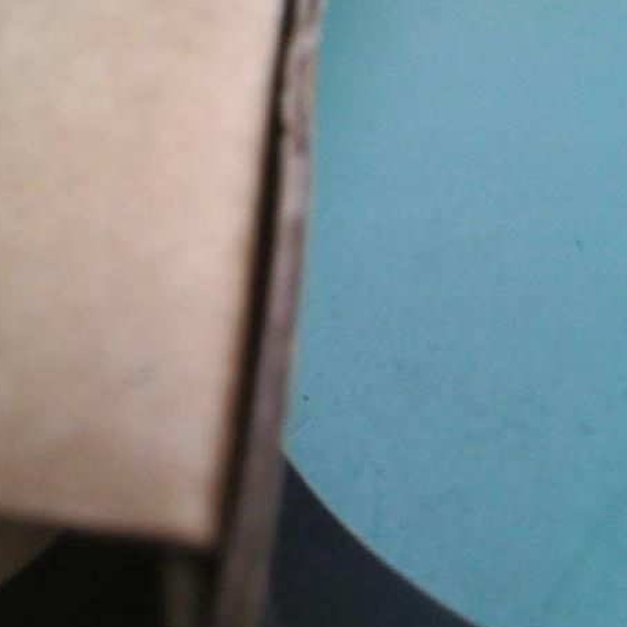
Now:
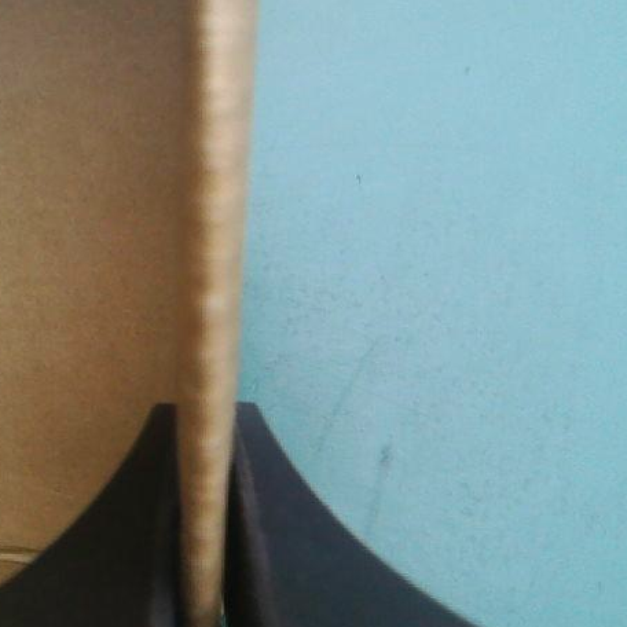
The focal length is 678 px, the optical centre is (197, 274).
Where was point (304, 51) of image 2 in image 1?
[490, 18]
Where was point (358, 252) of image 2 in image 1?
[572, 288]
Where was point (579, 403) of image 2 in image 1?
out of view
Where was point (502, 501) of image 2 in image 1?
out of view
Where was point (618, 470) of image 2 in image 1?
out of view
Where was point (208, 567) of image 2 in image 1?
moved
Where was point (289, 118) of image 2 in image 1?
[465, 94]
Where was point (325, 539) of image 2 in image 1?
on the gripper
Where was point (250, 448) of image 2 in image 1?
on the gripper
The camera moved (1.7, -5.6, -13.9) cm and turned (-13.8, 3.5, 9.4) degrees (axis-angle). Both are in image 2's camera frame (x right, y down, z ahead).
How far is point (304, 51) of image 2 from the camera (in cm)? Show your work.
In image 1: (490, 18)
Lens distortion: small
Without the rotation = (490, 18) rotated by (13.8, -3.5, -9.4) degrees = (415, -231)
Parallax in y = -231 - 51 = -282 px
Pixels from centre = -231 - 274 = -505 px
Depth = (focal length * move down - pixels from centre * move ahead) / parallax = (678 * (-5.6) - (-505) * (-13.9)) / (-282) = (-3796.8 - 7019.5) / (-282) = -10816.3 / (-282) = 38.4 cm
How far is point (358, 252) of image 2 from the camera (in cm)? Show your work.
In image 1: (572, 288)
Lens distortion: small
Without the rotation = (572, 288) rotated by (13.8, -3.5, -9.4) degrees = (515, 66)
Parallax in y = 66 - 252 = -186 px
Pixels from centre = 66 - 274 = -208 px
Depth = (focal length * move down - pixels from centre * move ahead) / parallax = (678 * (-5.6) - (-208) * (-13.9)) / (-186) = (-3796.8 - 2891.2) / (-186) = -6688 / (-186) = 36.0 cm
